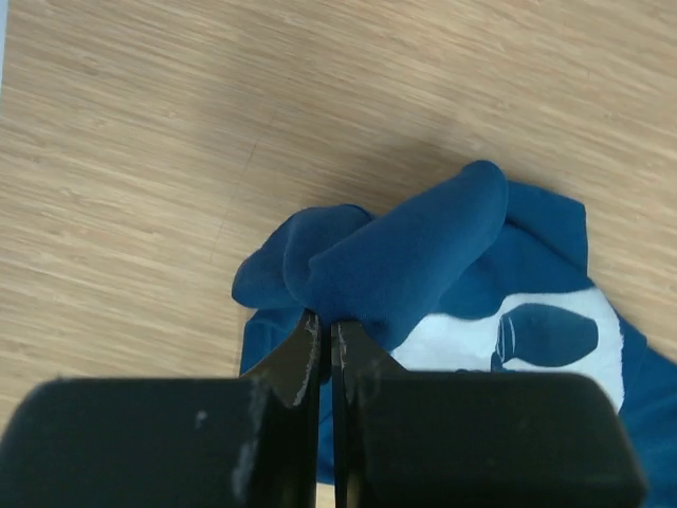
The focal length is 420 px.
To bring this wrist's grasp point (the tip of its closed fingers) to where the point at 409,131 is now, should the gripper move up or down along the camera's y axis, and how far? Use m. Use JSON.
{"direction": "up", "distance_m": 0.109}

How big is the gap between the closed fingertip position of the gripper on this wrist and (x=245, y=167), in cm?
19.0

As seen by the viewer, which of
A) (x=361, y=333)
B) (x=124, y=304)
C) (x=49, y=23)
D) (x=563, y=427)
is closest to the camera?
(x=563, y=427)

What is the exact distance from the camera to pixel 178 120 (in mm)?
297

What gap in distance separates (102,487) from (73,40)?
34.4cm

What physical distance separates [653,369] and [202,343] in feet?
1.258

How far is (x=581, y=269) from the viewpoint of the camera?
30.7 cm

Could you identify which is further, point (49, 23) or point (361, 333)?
point (49, 23)

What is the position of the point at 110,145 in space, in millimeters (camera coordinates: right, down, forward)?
(-167, -81, 301)

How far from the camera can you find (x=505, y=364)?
0.334 metres

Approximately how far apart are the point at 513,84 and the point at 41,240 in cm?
37.3

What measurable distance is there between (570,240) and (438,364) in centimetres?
13.6

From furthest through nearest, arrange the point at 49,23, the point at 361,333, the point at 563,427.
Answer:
the point at 49,23
the point at 361,333
the point at 563,427

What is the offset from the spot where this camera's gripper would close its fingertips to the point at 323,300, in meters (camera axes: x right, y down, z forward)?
(-0.002, -0.004, -0.012)

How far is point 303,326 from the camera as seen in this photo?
0.372 ft

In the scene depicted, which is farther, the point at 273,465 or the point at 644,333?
the point at 644,333

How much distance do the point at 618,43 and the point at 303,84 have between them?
222 mm

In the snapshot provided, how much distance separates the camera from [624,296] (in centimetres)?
34.0

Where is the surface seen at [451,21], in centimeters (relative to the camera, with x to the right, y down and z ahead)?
(7.6, -16.0, 28.1)

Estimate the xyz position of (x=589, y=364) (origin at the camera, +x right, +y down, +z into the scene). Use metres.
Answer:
(0.193, 0.083, 0.317)

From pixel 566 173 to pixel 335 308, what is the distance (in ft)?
0.859

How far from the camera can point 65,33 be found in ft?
0.918

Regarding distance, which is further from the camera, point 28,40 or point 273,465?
point 28,40

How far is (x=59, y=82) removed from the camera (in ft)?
0.946

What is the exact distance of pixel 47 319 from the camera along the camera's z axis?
33.8cm

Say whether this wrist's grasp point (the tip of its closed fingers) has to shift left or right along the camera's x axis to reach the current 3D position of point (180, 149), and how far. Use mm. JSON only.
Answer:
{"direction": "left", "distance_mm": 113}

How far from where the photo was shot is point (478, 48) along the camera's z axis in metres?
0.286
